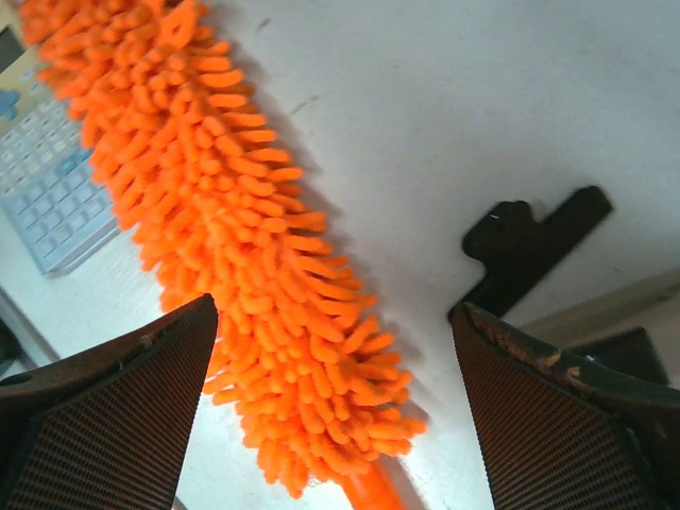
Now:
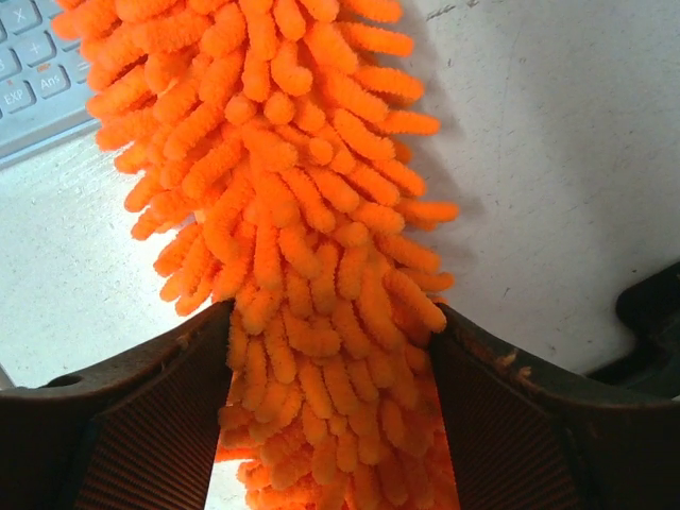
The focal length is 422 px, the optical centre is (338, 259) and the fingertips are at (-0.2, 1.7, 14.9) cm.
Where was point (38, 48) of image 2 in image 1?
[86, 192]
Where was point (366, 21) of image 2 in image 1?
[247, 128]
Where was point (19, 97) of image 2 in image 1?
[80, 221]
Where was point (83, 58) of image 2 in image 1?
[108, 190]
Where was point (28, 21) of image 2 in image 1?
[80, 181]
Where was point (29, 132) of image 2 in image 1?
[88, 238]
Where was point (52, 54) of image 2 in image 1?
[93, 193]
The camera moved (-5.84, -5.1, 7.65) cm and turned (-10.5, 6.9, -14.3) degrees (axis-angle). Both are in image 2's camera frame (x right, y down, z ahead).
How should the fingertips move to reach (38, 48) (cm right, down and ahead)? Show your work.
In image 1: (86, 192)
Lens distortion: small
Corrected for the turn = (86, 192) rotated by (10.5, -6.9, 14.3) degrees = (31, 22)
Disparity in y = 22 - 48 = -26 px
Pixels from centre = 22 - 259 = -237 px
Depth = (focal length * move down - pixels from centre * move ahead) / disparity = (422 * (-5.1) - (-237) * 7.65) / (-26) = (-2152.2 - (-1813.05)) / (-26) = -339.15 / (-26) = 13.0 cm
Right of the camera = (x - centre x) * depth / focal length = (38 - 338) * 13.0 / 422 = -9.2 cm
Down from the camera = (y - centre y) * depth / focal length = (48 - 259) * 13.0 / 422 = -6.5 cm
Offset = (right, down, depth) - fingertips = (-9.2, -6.5, 13.0) - (-0.2, 1.7, 14.9) = (-9.0, -8.2, -1.9) cm
If I closed now, would that point be between the fingertips? no
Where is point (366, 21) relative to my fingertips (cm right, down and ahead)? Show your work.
In image 1: (247, 128)
Lens distortion: small
Corrected for the turn = (247, 128) rotated by (10.5, -6.9, 14.3) degrees = (233, 4)
Disparity in x = 233 - 366 = -133 px
Pixels from centre = 233 - 338 = -105 px
Depth = (focal length * move right - pixels from centre * move ahead) / disparity = (422 * (-5.84) - (-105) * 7.65) / (-133) = (-2464.48 - (-803.25)) / (-133) = -1661.23 / (-133) = 12.5 cm
Right of the camera = (x - centre x) * depth / focal length = (366 - 338) * 12.5 / 422 = 0.8 cm
Down from the camera = (y - centre y) * depth / focal length = (21 - 259) * 12.5 / 422 = -7.0 cm
Offset = (right, down, depth) - fingertips = (0.8, -7.0, 12.5) - (-0.2, 1.7, 14.9) = (1.0, -8.7, -2.4) cm
If I closed now, would that point be between the fingertips? no
